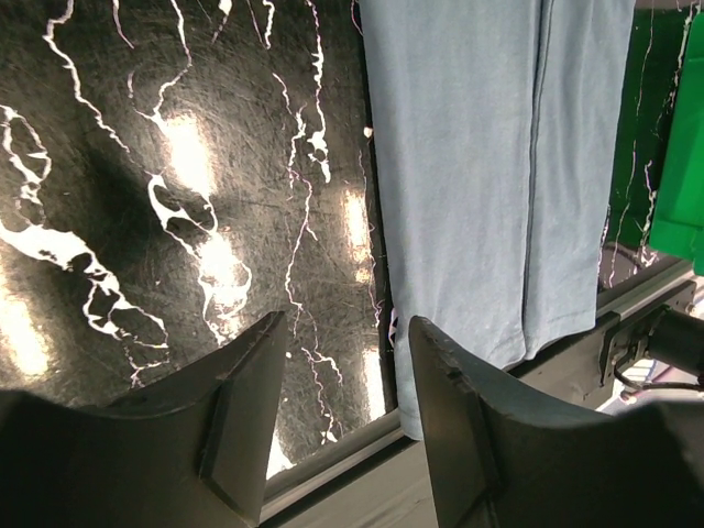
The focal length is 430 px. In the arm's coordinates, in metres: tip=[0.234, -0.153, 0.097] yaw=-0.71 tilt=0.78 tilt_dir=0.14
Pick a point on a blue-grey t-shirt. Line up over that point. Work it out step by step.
Blue-grey t-shirt: at (484, 165)
Where the gripper would land: (255, 260)
Gap right in the picture ≈ 0.158 m
Gap up in the picture ≈ 0.043 m
Picture right, in the arm's axes = (cos(yaw), sin(yaw)) = (cos(-0.71), sin(-0.71)) = (0.758, -0.652)
Picture up, in the arm's axes = (-sin(yaw), cos(yaw)) = (0.652, 0.758)
Move = gap right * picture right + gap up * picture up = 0.158 * (0.758, -0.652) + 0.043 * (0.652, 0.758) = (0.148, -0.070) m
New position = tip + move = (0.234, -0.153) + (0.148, -0.070) = (0.382, -0.223) m
Distance to move = sqrt(0.148^2 + (-0.070)^2) = 0.164 m
Lined up already (within 0.02 m)? 0.164 >= 0.02, so no
